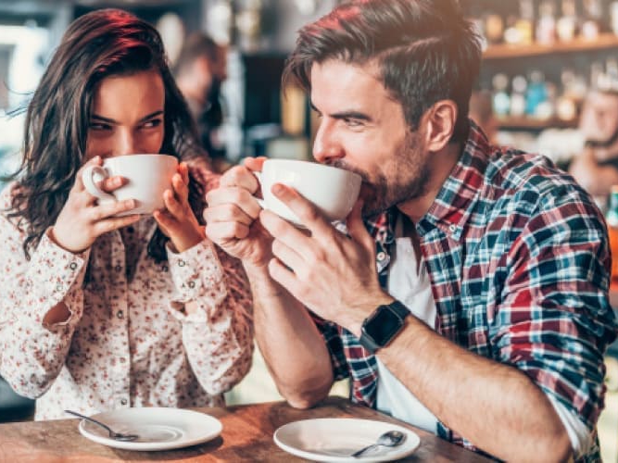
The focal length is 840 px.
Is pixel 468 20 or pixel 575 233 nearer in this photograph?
pixel 575 233

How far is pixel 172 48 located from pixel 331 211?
818 centimetres

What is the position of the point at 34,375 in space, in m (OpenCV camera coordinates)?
(-0.49, 0.26, 1.53)

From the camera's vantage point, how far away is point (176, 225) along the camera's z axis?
5.01ft

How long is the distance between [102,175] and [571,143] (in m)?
4.45

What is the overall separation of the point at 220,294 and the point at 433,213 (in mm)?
427

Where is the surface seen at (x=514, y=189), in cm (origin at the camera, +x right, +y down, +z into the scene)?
(36, -7, 148)

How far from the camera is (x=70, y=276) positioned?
1486 millimetres

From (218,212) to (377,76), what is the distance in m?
0.38

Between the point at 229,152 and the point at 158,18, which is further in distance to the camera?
the point at 158,18

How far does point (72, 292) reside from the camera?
4.97 feet

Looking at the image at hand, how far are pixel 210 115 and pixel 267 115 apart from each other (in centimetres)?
136

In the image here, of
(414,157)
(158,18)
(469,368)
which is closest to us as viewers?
(469,368)

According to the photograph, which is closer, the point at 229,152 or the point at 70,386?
the point at 70,386

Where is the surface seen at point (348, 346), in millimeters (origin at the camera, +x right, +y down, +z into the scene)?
(78, 225, 1646)

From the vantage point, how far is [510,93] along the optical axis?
6.16 metres

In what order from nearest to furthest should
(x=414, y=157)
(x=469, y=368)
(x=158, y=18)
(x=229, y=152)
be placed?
(x=469, y=368)
(x=414, y=157)
(x=229, y=152)
(x=158, y=18)

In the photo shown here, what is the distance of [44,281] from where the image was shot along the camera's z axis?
149cm

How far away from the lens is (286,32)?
7.39 meters

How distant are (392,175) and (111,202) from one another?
50 centimetres

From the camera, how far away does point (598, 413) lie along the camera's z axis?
4.08ft

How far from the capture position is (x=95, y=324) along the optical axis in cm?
163

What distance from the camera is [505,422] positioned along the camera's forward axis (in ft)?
3.91
